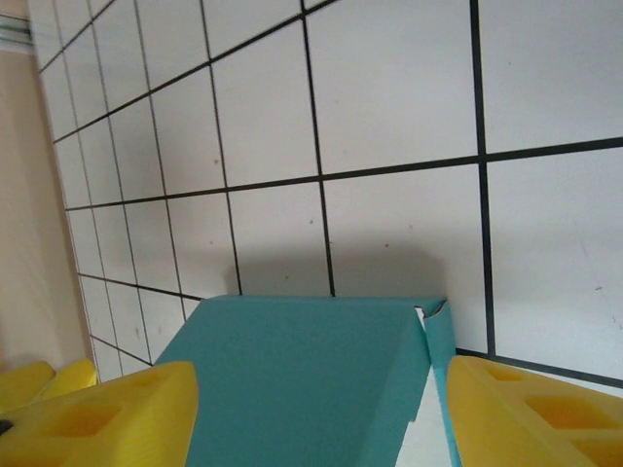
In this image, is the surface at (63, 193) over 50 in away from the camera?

no

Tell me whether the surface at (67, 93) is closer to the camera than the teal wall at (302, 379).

no

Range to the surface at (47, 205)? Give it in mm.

I'd estimate 639 mm.

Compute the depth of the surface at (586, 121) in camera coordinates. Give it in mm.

It's roughly 153 mm from the lens.

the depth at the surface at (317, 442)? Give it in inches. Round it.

6 in from the camera.

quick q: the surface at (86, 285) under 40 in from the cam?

yes

